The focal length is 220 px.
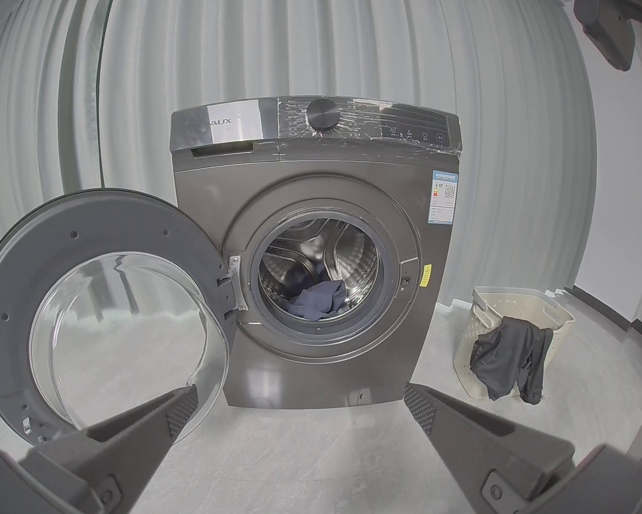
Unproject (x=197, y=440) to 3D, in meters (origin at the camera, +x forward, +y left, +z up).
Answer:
(0.460, 0.361, -0.548)

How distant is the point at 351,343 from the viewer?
53.6 cm

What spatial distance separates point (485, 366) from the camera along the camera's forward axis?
0.54m

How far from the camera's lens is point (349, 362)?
0.55 m

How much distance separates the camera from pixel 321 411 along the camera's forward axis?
2.034ft

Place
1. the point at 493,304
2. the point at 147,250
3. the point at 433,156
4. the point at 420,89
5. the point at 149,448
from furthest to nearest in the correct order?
the point at 420,89, the point at 493,304, the point at 433,156, the point at 147,250, the point at 149,448

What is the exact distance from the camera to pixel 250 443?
1.599ft

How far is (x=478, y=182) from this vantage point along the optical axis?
108.5cm

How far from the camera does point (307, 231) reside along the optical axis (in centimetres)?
71.8

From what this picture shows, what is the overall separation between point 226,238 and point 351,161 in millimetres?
287

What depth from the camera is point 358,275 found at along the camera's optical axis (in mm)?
714

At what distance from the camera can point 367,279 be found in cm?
63.6

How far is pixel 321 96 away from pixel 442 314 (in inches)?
49.79

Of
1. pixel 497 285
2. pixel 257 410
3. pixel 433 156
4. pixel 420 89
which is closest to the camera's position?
pixel 433 156

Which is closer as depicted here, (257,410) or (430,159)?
(430,159)

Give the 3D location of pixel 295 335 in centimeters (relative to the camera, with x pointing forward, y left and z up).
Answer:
(51.8, 6.1, -19.3)

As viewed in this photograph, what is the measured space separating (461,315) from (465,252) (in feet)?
1.23

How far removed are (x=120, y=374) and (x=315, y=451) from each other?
0.83 m

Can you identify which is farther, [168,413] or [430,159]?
[430,159]

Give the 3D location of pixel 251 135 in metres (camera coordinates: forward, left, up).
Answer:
(0.356, 0.118, 0.219)

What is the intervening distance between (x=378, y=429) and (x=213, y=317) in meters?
0.62

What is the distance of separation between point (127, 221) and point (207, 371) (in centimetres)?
27.6

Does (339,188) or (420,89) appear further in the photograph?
(420,89)
